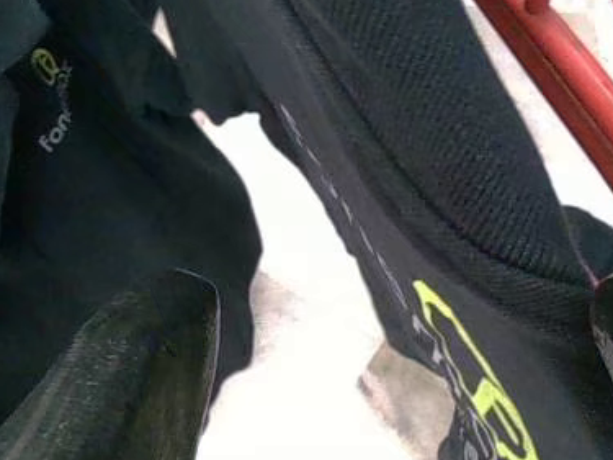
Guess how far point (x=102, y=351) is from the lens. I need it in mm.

It's 70 millimeters away.

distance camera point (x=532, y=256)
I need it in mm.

Roughly 92 millimeters from the viewpoint.

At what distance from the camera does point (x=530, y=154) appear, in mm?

Looks like 90 millimeters.

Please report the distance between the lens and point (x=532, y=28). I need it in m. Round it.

Looks like 0.11 meters.

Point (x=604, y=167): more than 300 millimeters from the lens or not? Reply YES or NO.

NO

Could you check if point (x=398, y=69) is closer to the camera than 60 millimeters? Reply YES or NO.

NO

